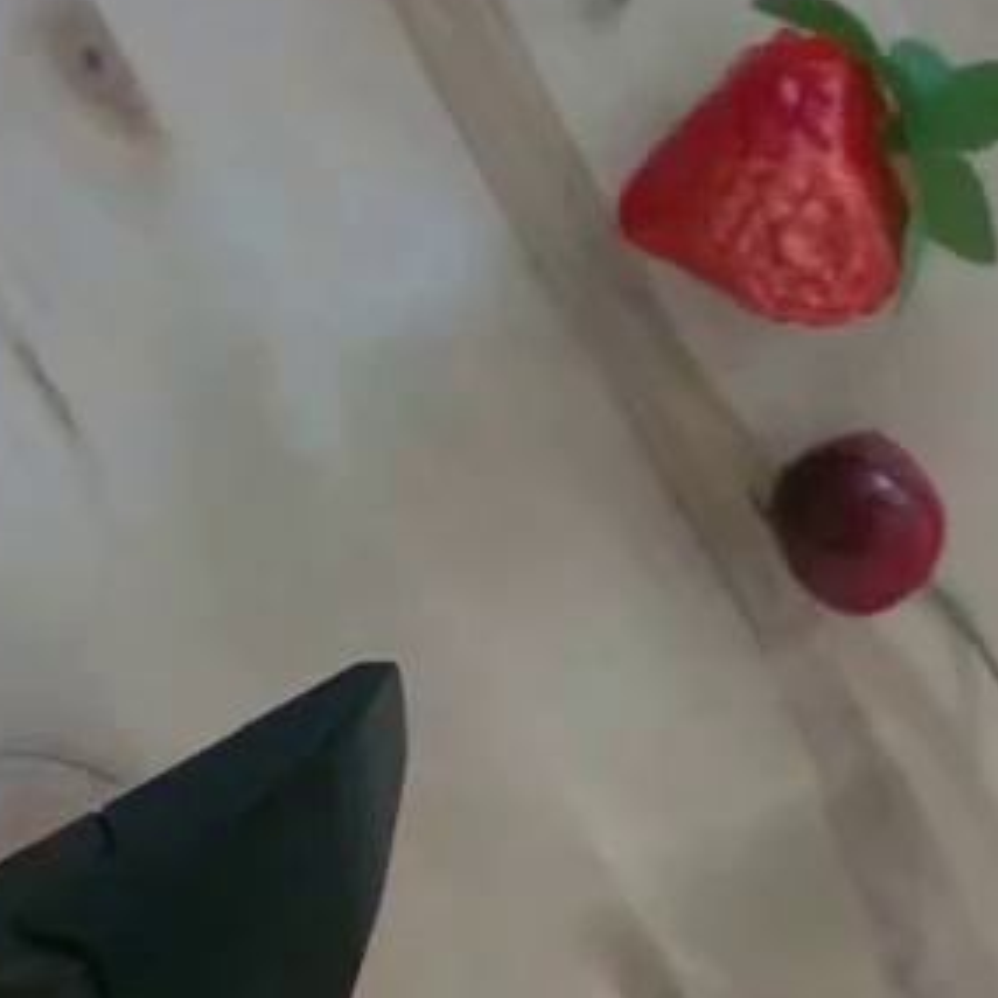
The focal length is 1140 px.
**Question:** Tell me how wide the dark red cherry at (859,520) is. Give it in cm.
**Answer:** 2.0cm

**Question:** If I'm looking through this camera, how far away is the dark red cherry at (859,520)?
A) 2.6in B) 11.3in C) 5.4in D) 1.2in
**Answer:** C

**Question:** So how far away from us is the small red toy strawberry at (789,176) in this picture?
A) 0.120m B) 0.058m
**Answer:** A

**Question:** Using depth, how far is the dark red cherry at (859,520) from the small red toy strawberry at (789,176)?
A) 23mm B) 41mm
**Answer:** B

